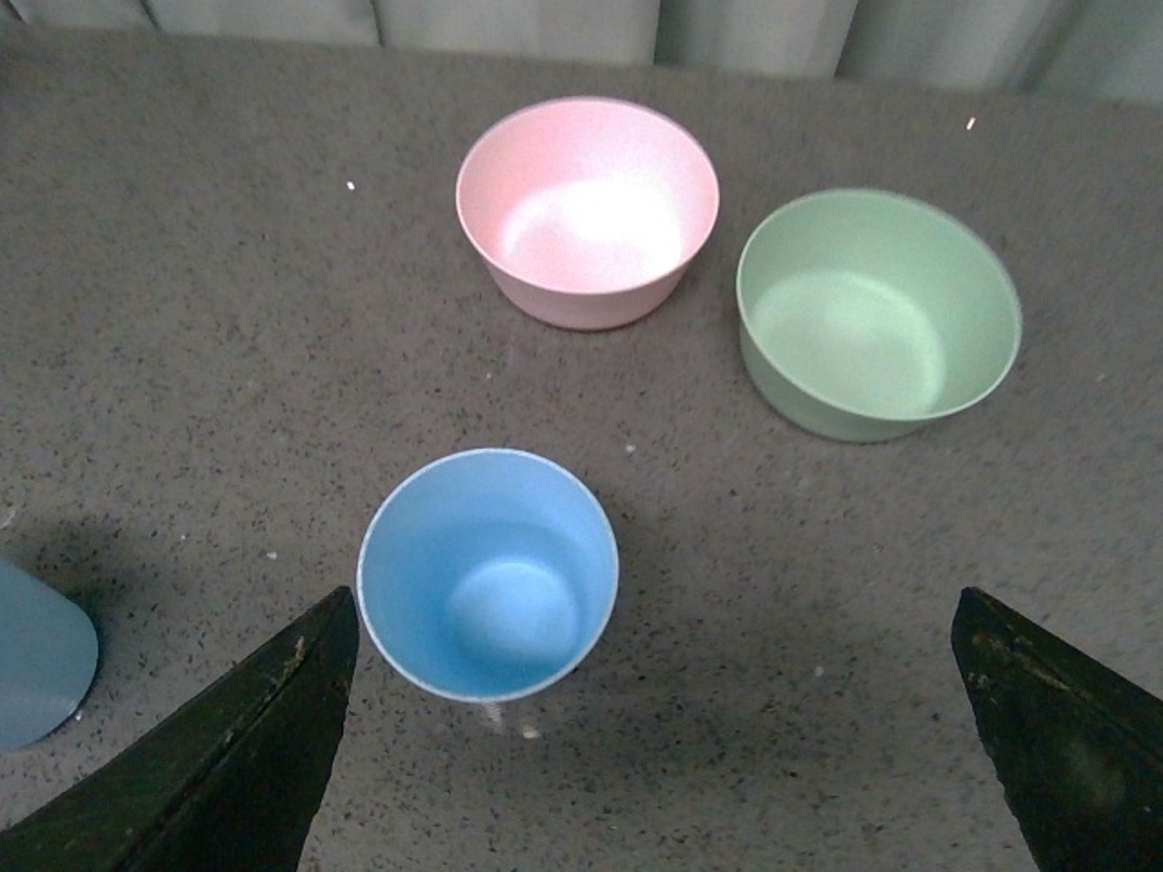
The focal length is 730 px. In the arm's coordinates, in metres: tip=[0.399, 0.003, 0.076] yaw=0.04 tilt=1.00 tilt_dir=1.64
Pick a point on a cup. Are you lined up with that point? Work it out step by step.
Cup: pixel (486, 573)
Going straight down, the gripper lands at: (625, 739)
Error right in the image ≈ -0.055 m
Error up in the image ≈ 0.061 m
Image right, in the arm's axes = (cos(yaw), sin(yaw)) = (cos(0.04), sin(0.04)) = (0.999, 0.040)
Image up, in the arm's axes = (-sin(yaw), cos(yaw)) = (-0.040, 0.999)
Move = error right * image right + error up * image up = -0.055 * (0.999, 0.040) + 0.061 * (-0.040, 0.999) = (-0.057, 0.059) m
Target = tip + move = (0.399, 0.003) + (-0.057, 0.059) = (0.342, 0.062) m
Length of the move = sqrt((-0.057)^2 + 0.059^2) = 0.082 m
Lined up (within 0.02 m)? 0.082 >= 0.02, so no
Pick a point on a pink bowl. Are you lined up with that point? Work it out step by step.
Pink bowl: pixel (587, 198)
Going straight down, the gripper lands at: (625, 739)
Error right in the image ≈ -0.015 m
Error up in the image ≈ 0.264 m
Image right, in the arm's axes = (cos(yaw), sin(yaw)) = (cos(0.04), sin(0.04)) = (0.999, 0.040)
Image up, in the arm's axes = (-sin(yaw), cos(yaw)) = (-0.040, 0.999)
Move = error right * image right + error up * image up = -0.015 * (0.999, 0.040) + 0.264 * (-0.040, 0.999) = (-0.026, 0.263) m
Target = tip + move = (0.399, 0.003) + (-0.026, 0.263) = (0.373, 0.266) m
Length of the move = sqrt((-0.026)^2 + 0.263^2) = 0.264 m
Lined up (within 0.02 m)? 0.264 >= 0.02, so no
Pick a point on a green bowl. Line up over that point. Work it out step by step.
Green bowl: pixel (882, 313)
Going straight down, the gripper lands at: (625, 739)
Error right in the image ≈ 0.127 m
Error up in the image ≈ 0.192 m
Image right, in the arm's axes = (cos(yaw), sin(yaw)) = (cos(0.04), sin(0.04)) = (0.999, 0.040)
Image up, in the arm's axes = (-sin(yaw), cos(yaw)) = (-0.040, 0.999)
Move = error right * image right + error up * image up = 0.127 * (0.999, 0.040) + 0.192 * (-0.040, 0.999) = (0.119, 0.197) m
Target = tip + move = (0.399, 0.003) + (0.119, 0.197) = (0.518, 0.200) m
Length of the move = sqrt(0.119^2 + 0.197^2) = 0.230 m
Lined up to begin with (within 0.02 m)? 0.230 >= 0.02, so no
